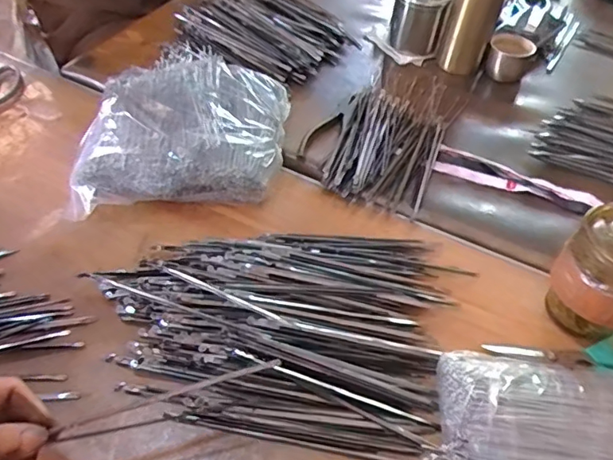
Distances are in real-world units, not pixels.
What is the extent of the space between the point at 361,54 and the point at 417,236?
36.0 cm

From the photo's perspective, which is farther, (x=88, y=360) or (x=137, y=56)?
(x=137, y=56)

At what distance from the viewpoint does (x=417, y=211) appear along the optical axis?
57.2 centimetres

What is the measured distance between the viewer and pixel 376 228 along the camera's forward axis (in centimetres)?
58.8

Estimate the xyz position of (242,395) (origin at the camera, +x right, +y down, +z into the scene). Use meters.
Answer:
(-0.052, 0.133, 0.415)

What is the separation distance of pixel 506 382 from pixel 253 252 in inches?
9.48

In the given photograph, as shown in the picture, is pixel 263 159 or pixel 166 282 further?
pixel 263 159

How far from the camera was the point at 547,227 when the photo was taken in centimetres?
57.1

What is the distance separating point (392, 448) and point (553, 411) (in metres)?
0.123

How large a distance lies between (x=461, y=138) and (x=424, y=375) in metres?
0.335

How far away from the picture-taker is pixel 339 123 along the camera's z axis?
0.654 metres

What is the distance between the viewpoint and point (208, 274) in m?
0.466

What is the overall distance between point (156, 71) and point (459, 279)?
1.408 ft

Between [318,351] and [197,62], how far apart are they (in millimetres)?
395

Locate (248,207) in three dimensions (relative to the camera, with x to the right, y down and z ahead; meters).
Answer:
(-0.065, -0.025, 0.575)

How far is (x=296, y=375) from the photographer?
0.427 meters

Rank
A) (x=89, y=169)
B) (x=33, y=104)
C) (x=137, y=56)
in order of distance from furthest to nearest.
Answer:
1. (x=137, y=56)
2. (x=33, y=104)
3. (x=89, y=169)

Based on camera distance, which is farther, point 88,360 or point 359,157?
point 359,157

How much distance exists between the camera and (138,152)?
0.541 meters

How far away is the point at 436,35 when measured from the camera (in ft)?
2.532

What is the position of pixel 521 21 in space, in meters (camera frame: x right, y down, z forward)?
(0.357, -0.345, 0.860)

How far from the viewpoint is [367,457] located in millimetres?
404

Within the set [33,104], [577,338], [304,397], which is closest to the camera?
[304,397]
